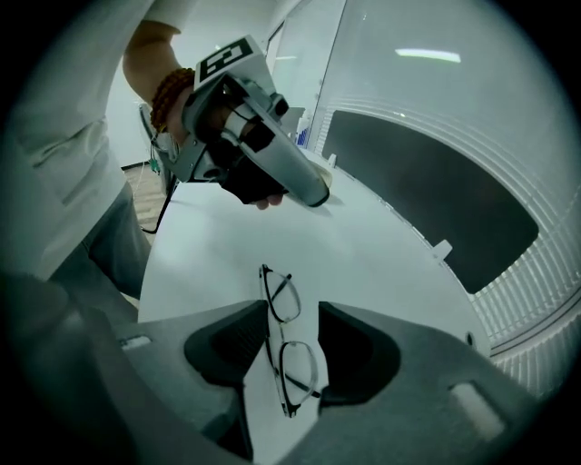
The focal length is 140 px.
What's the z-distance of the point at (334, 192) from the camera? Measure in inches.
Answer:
About 15.0 in.
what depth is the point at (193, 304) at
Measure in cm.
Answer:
Its depth is about 12.2 cm.
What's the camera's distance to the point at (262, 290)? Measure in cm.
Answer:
About 15.3 cm from the camera.
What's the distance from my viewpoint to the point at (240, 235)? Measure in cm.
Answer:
Roughly 20.3 cm.
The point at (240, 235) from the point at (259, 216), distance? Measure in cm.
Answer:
The distance is about 5.6 cm.
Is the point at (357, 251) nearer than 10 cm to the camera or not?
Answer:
No
